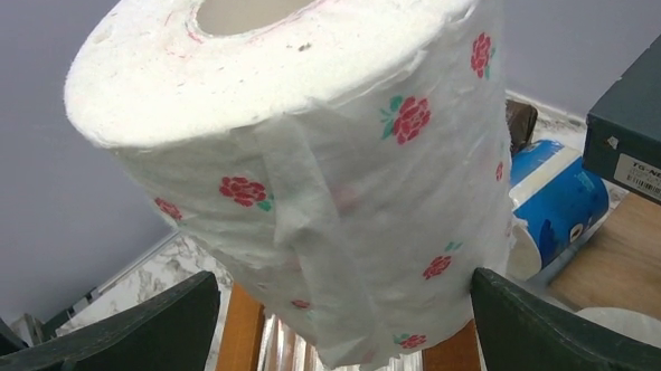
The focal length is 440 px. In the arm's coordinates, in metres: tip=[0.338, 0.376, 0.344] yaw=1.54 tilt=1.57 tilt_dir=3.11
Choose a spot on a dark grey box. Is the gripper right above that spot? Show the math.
Dark grey box: at (652, 125)
Spot straight below the gripper: (342, 280)
Error right in the image: about 0.131 m
Error up in the image: about 0.070 m
Image right, in the arm's axes = (cos(yaw), sin(yaw)) = (cos(1.54), sin(1.54)) = (0.031, 1.000)
Image up, in the arm's axes = (-sin(yaw), cos(yaw)) = (-1.000, 0.031)
Move = error right * image right + error up * image up = 0.131 * (0.031, 1.000) + 0.070 * (-1.000, 0.031) = (-0.066, 0.133) m
Target = tip + move = (0.338, 0.376) + (-0.066, 0.133) = (0.272, 0.509) m
Distance to move = sqrt((-0.066)^2 + 0.133^2) = 0.148 m
Lined up (within 0.02 m)? 0.148 >= 0.02, so no
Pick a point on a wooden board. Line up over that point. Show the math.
Wooden board: at (647, 264)
Spot straight below the gripper: (342, 280)
Error right in the image: about 0.241 m
Error up in the image: about 0.171 m
Image right, in the arm's axes = (cos(yaw), sin(yaw)) = (cos(1.54), sin(1.54)) = (0.031, 1.000)
Image up, in the arm's axes = (-sin(yaw), cos(yaw)) = (-1.000, 0.031)
Move = error right * image right + error up * image up = 0.241 * (0.031, 1.000) + 0.171 * (-1.000, 0.031) = (-0.164, 0.246) m
Target = tip + move = (0.338, 0.376) + (-0.164, 0.246) = (0.174, 0.622) m
Distance to move = sqrt((-0.164)^2 + 0.246^2) = 0.296 m
Already lined up (within 0.02 m)? 0.296 >= 0.02, so no
